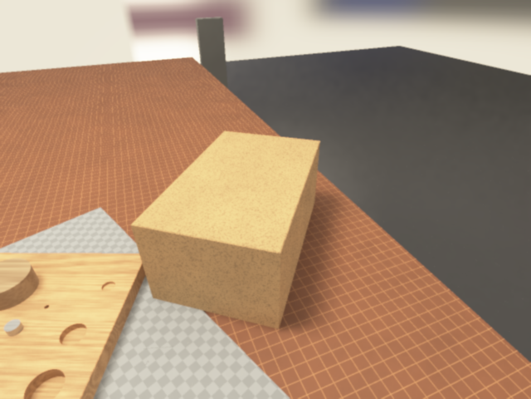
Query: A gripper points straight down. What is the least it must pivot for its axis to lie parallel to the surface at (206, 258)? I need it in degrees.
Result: 0°.
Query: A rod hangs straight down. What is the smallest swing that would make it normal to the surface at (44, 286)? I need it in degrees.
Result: 0°.
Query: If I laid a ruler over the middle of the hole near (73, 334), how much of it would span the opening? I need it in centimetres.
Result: 2 cm.
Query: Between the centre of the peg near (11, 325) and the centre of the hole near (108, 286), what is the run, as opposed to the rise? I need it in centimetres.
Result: 8 cm.
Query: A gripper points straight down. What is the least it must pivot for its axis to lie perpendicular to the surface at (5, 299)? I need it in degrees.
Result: 90°.
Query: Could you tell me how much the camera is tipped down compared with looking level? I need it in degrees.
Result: 34°.
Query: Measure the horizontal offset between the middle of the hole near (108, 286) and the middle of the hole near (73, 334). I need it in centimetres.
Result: 5 cm.
